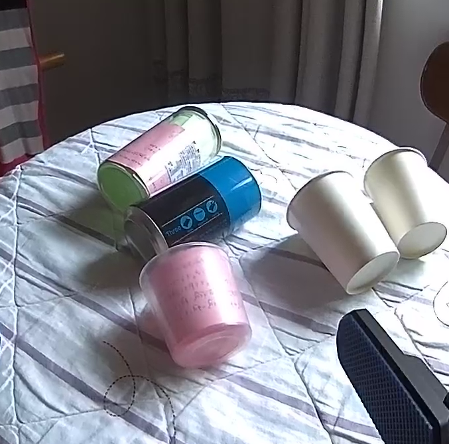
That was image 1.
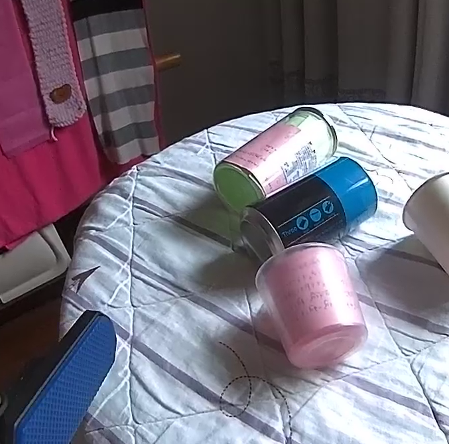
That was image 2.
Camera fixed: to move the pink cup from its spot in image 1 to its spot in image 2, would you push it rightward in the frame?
yes
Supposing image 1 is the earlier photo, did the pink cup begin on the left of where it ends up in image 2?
yes
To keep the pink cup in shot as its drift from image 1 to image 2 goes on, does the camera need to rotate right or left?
right
